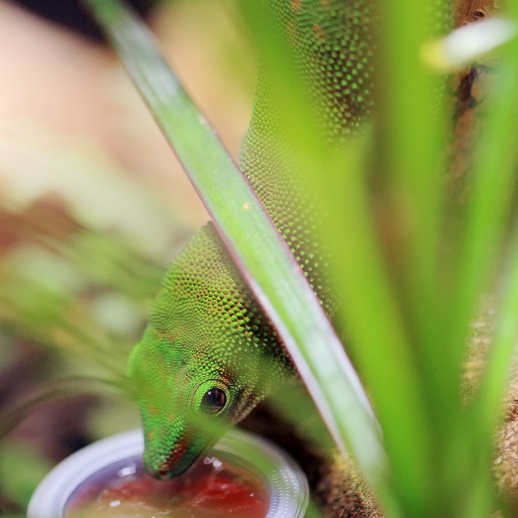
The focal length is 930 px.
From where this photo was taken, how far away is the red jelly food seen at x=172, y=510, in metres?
0.139 metres.

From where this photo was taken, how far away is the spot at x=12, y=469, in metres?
0.160 metres.

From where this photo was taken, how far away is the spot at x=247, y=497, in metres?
0.141 metres.

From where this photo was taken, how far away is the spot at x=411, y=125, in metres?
0.080 metres.

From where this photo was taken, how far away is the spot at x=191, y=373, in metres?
0.136 metres.

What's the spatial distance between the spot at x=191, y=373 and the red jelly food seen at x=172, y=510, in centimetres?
2.1 centimetres.

